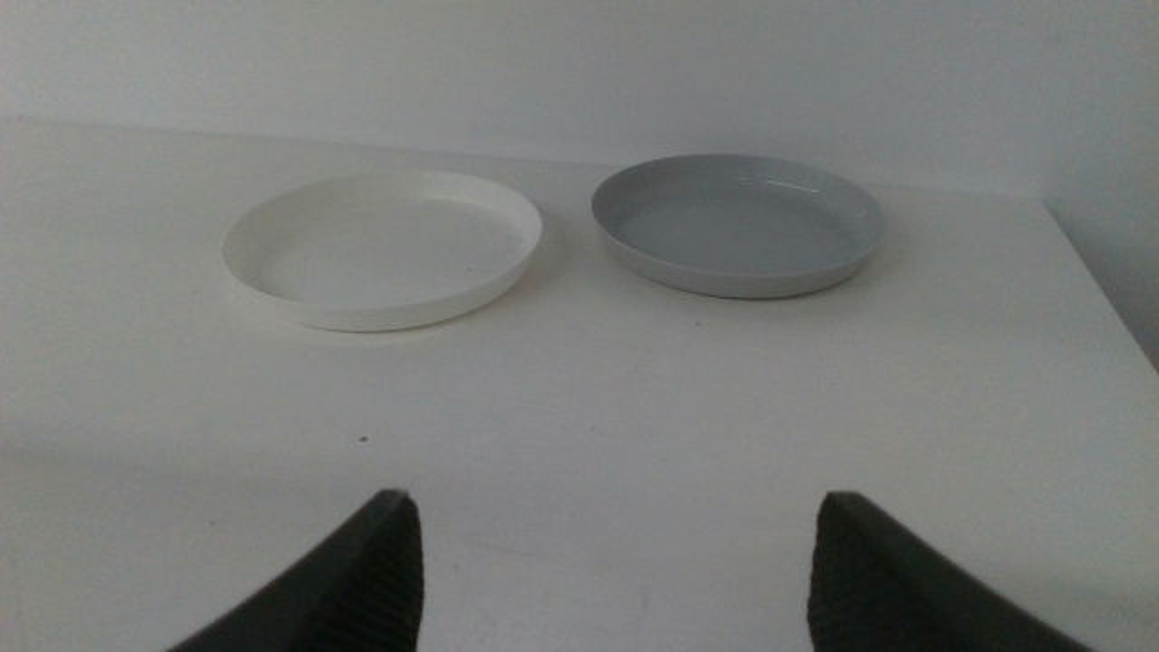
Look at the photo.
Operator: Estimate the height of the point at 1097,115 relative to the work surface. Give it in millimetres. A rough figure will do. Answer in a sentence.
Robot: Measured up from the work surface, the point at 1097,115 is at 61 millimetres.
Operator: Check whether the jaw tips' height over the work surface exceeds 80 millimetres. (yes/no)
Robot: Yes
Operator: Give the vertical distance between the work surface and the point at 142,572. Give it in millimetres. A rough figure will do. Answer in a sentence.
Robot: Relative to the work surface, the height of the point at 142,572 is 0 millimetres.
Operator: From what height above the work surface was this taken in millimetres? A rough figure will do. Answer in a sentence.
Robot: The lens's height over the work surface is 241 millimetres.
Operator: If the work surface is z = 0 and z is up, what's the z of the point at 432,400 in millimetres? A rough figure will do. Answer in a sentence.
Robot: The point at 432,400 is 0 millimetres above the work surface.
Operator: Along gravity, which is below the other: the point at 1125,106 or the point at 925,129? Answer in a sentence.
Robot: Of the point at 1125,106 and the point at 925,129, the point at 925,129 is lower.
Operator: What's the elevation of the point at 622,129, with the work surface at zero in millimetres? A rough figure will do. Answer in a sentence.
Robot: Relative to the work surface, the height of the point at 622,129 is 25 millimetres.
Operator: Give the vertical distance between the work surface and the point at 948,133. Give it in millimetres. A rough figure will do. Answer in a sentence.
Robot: Measured up from the work surface, the point at 948,133 is at 40 millimetres.
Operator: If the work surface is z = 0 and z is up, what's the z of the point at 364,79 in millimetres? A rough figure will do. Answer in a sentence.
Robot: Measured up from the work surface, the point at 364,79 is at 47 millimetres.
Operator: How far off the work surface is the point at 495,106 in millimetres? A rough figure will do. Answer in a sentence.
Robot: Measured up from the work surface, the point at 495,106 is at 34 millimetres.
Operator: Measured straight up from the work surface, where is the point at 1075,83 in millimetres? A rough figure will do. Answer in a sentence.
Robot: The point at 1075,83 is 80 millimetres above the work surface.
